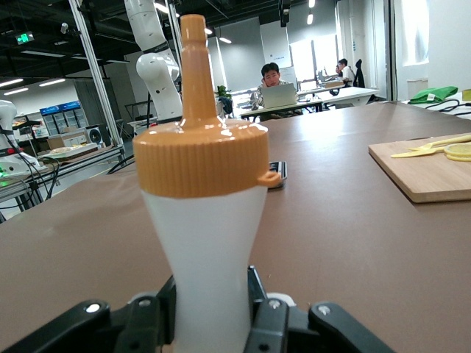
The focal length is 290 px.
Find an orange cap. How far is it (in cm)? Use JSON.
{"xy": [200, 156], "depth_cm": 8.8}
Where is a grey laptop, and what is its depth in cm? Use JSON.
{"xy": [277, 95], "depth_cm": 272.9}
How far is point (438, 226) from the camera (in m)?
0.34
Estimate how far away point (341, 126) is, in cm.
112.1
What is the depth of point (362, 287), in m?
0.27
